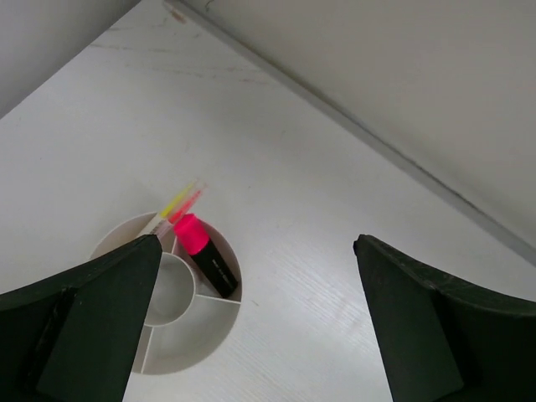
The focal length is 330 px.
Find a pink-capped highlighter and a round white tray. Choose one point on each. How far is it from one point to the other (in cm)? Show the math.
Pink-capped highlighter: pixel (190, 232), depth ≈ 30.7 cm
Round white tray: pixel (170, 347), depth ≈ 29.7 cm
Offset across the image ≈ 10.6 cm
Depth offset = 30.7 − 29.7 = 1.0 cm
Total distance = √(offset across the image² + depth offset²) = √(10.6² + 1.0²) = 10.6 cm
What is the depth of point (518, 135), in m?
0.36
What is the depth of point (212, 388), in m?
0.37
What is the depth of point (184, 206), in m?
0.32
